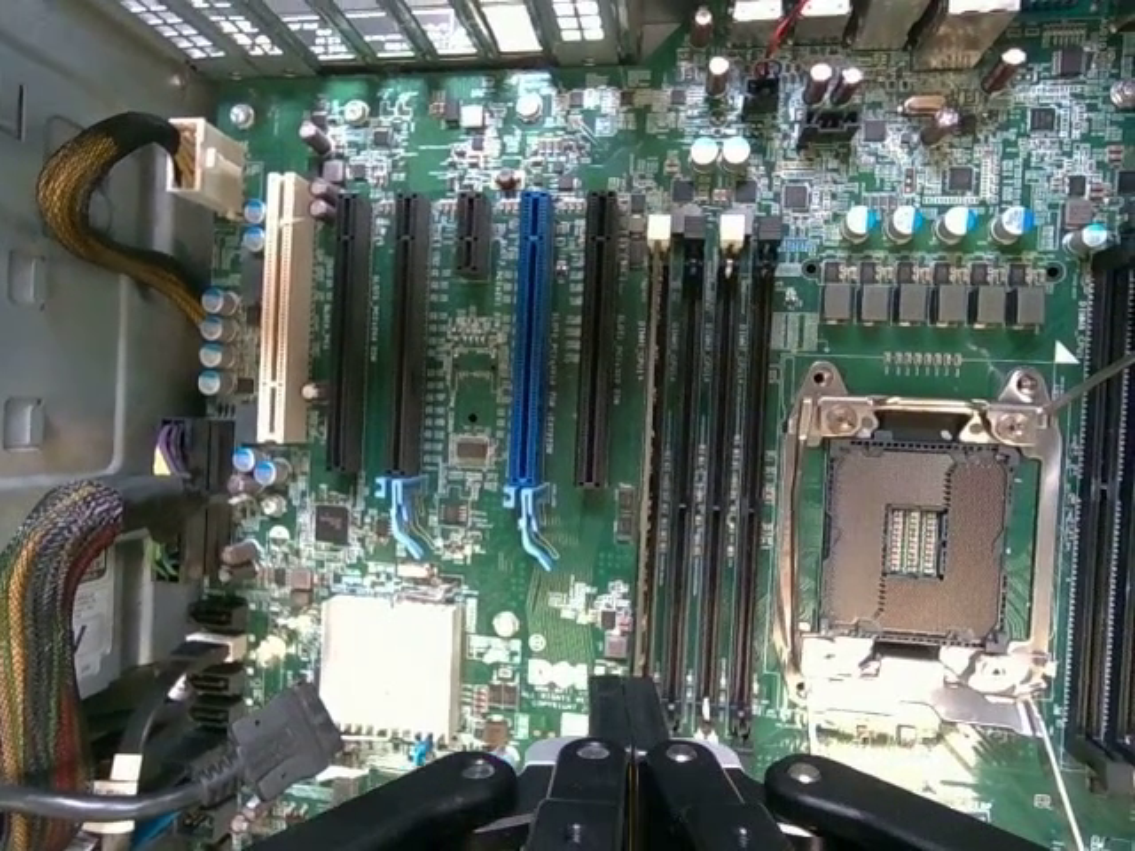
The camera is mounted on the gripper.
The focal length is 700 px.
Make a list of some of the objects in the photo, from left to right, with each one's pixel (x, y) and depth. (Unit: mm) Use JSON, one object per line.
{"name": "multicolored cable bundle", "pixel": [43, 743], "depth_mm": 165}
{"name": "white PCI slot", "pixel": [289, 231], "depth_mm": 219}
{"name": "cylindrical capacitor", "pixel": [311, 135], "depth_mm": 222}
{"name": "black PCIe slot", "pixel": [350, 318], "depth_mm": 224}
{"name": "black PCIe slot", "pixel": [412, 224], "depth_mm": 219}
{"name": "black RAM slot", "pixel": [474, 231], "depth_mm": 215}
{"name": "blue PCIe slot", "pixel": [525, 488], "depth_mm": 211}
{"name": "black PCIe slot", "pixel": [600, 284], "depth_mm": 211}
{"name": "cylindrical capacitor", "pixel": [701, 29], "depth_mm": 204}
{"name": "cylindrical capacitor", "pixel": [704, 151], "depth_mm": 205}
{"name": "cylindrical capacitor", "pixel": [717, 71], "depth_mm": 201}
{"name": "cylindrical capacitor", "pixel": [818, 78], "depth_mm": 196}
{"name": "cylindrical capacitor", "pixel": [848, 84], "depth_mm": 195}
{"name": "cylindrical capacitor", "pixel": [859, 224], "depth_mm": 198}
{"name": "cylindrical capacitor", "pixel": [901, 224], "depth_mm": 197}
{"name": "cylindrical capacitor", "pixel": [946, 123], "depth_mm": 191}
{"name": "cylindrical capacitor", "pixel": [954, 224], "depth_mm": 194}
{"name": "cylindrical capacitor", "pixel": [1009, 61], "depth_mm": 188}
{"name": "cylindrical capacitor", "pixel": [1011, 224], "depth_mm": 192}
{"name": "cylindrical capacitor", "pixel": [1086, 242], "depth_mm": 189}

